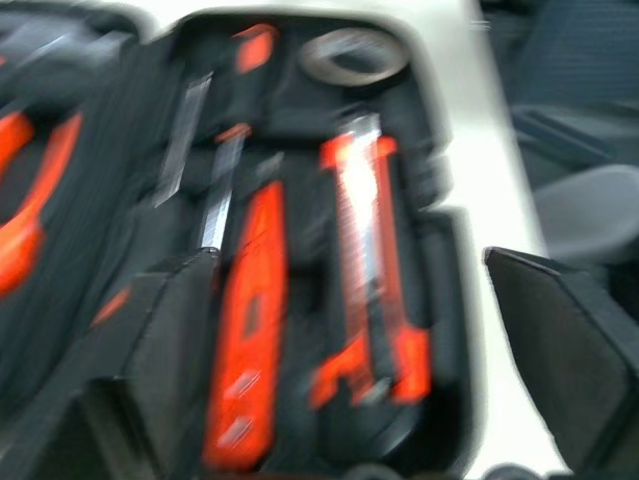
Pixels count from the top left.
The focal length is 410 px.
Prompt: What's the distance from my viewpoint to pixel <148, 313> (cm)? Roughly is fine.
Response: 7

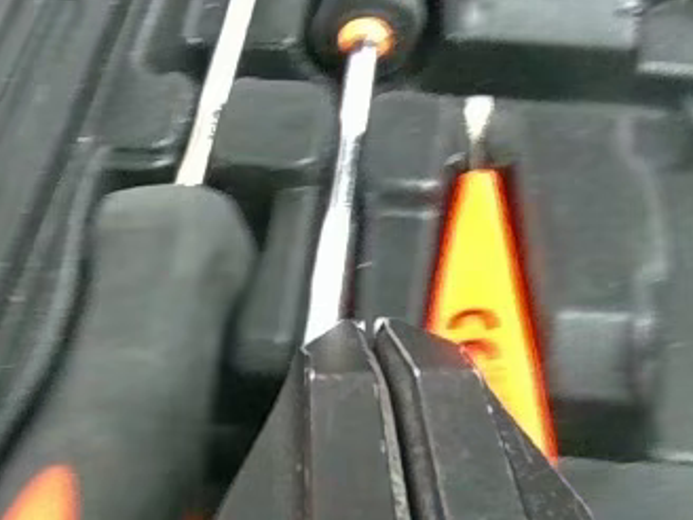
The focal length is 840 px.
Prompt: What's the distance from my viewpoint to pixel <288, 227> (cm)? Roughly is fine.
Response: 11

